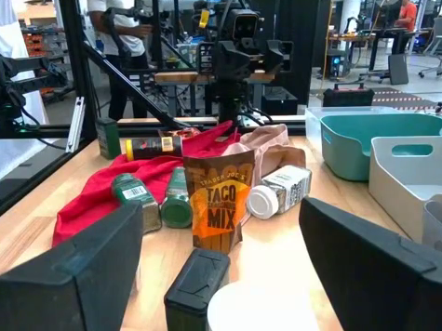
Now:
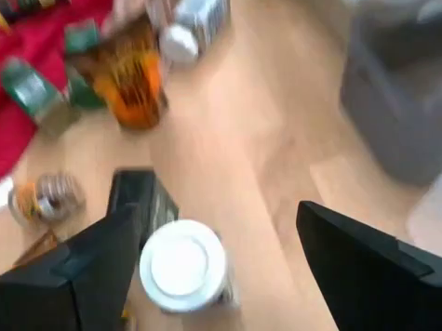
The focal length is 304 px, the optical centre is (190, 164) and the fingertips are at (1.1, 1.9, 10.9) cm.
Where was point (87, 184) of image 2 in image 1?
[146, 280]
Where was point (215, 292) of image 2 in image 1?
out of view
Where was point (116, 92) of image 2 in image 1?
[206, 208]
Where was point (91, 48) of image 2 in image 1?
[205, 164]
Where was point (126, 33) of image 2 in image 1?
[235, 162]
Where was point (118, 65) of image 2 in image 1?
[218, 186]
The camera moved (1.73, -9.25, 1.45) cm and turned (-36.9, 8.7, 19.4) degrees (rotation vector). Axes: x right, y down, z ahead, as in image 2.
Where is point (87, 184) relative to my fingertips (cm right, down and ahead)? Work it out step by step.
Same point in image 1: (146, 280)
Lens distortion: small
With the camera's turn undone = (146, 280) rotated by (36.9, -8.7, -19.4) degrees = (107, 97)
Shift in y = 97 - 184 = -87 px
Pixels from centre = 97 - 164 = -67 px
Depth = (focal length * move down - pixels from centre * move ahead) / shift = (304 * (-9.25) - (-67) * 1.45) / (-87) = (-2812 - (-97.15)) / (-87) = -2714.85 / (-87) = 31.2 cm
Right of the camera: about -10.7 cm
Down from the camera: about 2.1 cm
From the fingertips = (right, down, depth) - fingertips = (-10.7, 2.1, 31.2) - (1.1, 1.9, 10.9) = (-11.8, 0.2, 20.3) cm
Between the fingers? no
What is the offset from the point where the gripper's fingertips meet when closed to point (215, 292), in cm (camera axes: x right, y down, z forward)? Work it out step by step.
Same point in image 1: out of view, so can't triangulate
Estimated depth: about 14.3 cm
Right of the camera = (x - centre x) * depth / focal length = (215 - 190) * 14.3 / 304 = 1.2 cm
Down from the camera = (y - centre y) * depth / focal length = (292 - 164) * 14.3 / 304 = 6.0 cm
From the fingertips = (right, down, depth) - fingertips = (1.2, 6.0, 14.3) - (1.1, 1.9, 10.9) = (0.1, 4.1, 3.4) cm
Between the fingers? no
